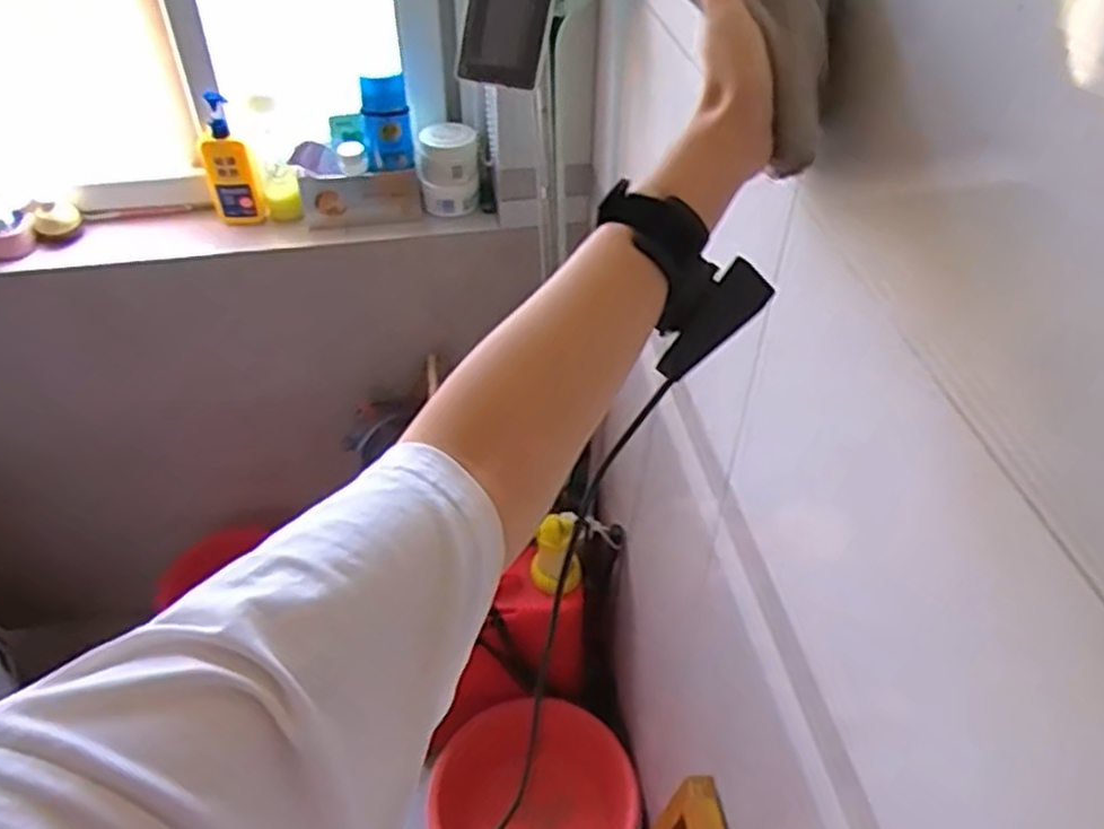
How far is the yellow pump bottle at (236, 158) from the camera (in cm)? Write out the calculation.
Edges: (209, 90), (245, 225)
Physical size ≈ 21.1 cm
Apparent size = sqrt((245 - 209)^2 + (225 - 90)^2) = 140 px
Focal length ≈ 830 px
Distance = focal length * physical size / apparent size = 830 * 21.1 / 140 = 125.1 cm
